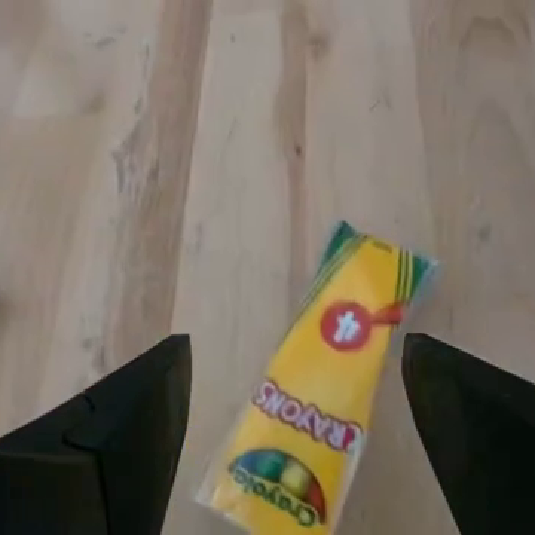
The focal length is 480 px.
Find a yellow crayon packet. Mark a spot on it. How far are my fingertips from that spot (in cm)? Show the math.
Where the fingertips would meet: pixel (297, 354), depth ~ 10.9 cm
Yellow crayon packet: pixel (275, 483), depth ~ 11.5 cm
Forward = object depth - fingertip depth = 11.5 - 10.9 = 0.6 cm
Right of the fingertips ~ -0.5 cm
Down from the fingertips ~ 3.2 cm
Distance = sqrt(forward**2 + right**2 + down**2) = sqrt(0.6**2 + (-0.5)**2 + 3.2**2) = 3.3 cm
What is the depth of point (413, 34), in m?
0.18
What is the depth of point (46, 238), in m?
0.18
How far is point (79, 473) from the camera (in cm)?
5.3
